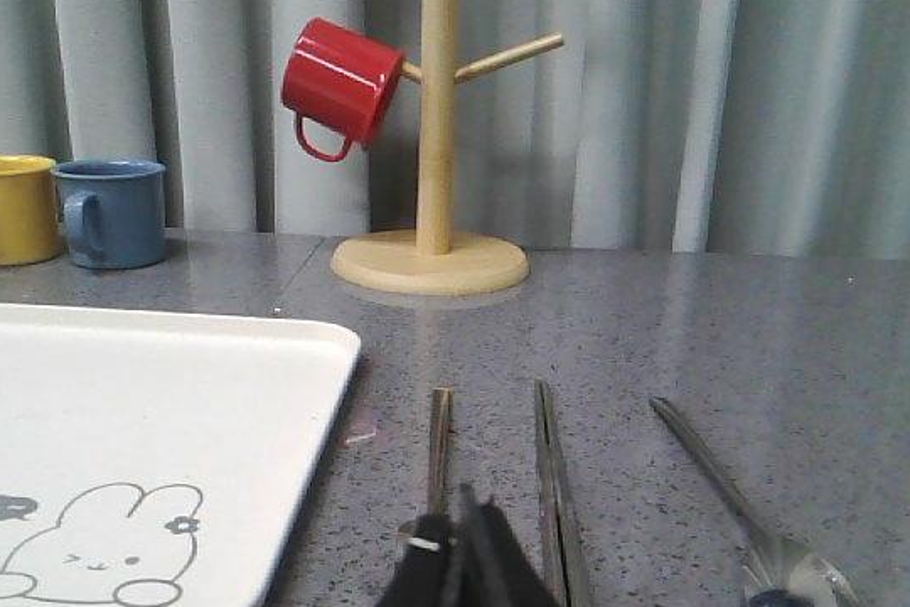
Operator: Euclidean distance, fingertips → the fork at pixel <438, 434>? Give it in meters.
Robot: 0.255 m
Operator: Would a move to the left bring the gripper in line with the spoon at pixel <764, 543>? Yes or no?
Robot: no
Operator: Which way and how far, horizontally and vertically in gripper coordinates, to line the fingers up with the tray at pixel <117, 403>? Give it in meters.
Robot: left 0.158 m, down 0.089 m
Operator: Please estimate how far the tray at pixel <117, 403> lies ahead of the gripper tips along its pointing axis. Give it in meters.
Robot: 0.253 m
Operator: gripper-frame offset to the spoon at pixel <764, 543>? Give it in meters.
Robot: right 0.110 m, down 0.101 m, forward 0.160 m
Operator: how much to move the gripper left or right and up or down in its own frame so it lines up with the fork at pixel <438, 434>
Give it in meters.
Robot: left 0.009 m, down 0.095 m
